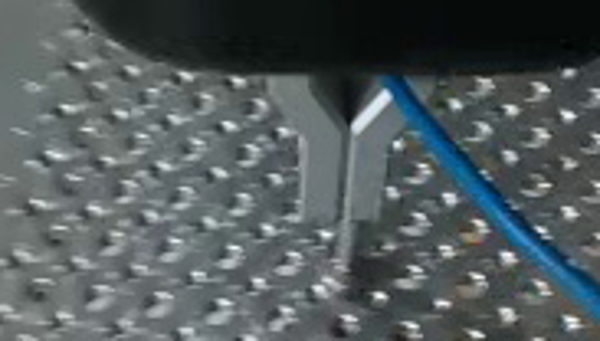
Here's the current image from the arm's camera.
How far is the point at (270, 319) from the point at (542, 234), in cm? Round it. 10 cm.
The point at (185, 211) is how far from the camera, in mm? 339 mm.
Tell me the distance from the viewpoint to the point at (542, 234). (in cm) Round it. 34 cm.
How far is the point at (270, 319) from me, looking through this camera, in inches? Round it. 13 in.
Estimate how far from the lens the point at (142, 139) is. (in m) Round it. 0.35 m.
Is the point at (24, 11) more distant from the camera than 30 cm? Yes.
